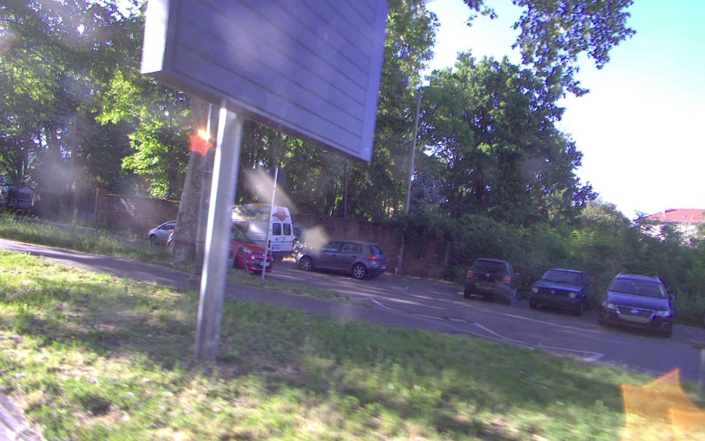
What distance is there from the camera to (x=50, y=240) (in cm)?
1258

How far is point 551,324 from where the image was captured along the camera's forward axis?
11.6m

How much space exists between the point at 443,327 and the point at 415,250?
12299 millimetres

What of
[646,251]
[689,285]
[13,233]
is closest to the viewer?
[13,233]

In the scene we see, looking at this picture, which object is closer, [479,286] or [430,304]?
[430,304]

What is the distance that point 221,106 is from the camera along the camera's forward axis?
4.00 meters

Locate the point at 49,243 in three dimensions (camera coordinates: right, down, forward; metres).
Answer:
(-8.90, 0.66, 12.54)

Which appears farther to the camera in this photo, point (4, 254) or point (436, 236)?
point (436, 236)

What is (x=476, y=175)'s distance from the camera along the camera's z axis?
4213 centimetres

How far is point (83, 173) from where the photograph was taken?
43608mm

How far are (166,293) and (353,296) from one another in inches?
215

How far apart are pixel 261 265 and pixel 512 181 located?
35.0 m

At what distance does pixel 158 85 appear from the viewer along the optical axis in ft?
11.4

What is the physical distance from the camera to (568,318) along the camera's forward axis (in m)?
12.6

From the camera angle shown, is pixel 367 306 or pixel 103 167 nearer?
pixel 367 306

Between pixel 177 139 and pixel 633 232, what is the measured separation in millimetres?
23481

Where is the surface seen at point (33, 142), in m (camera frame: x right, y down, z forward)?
(-34.88, -8.13, 47.33)

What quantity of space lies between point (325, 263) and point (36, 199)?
39.0 metres

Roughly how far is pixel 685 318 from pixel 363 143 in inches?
567

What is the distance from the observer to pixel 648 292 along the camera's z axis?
39.2 ft

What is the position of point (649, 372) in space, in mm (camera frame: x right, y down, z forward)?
(4709, 2319, 6384)

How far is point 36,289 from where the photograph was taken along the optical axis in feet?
20.9

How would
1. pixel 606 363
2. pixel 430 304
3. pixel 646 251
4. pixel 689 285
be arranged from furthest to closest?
pixel 646 251, pixel 689 285, pixel 430 304, pixel 606 363
